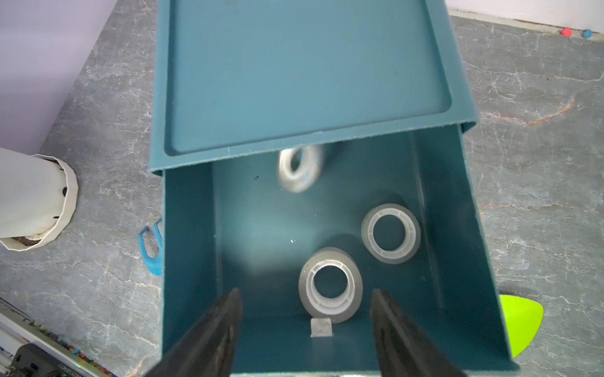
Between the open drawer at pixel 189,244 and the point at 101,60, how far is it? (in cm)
53.2

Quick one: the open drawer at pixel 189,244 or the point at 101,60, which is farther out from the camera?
point at 101,60

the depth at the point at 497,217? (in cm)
29.9

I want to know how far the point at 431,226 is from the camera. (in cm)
16.2

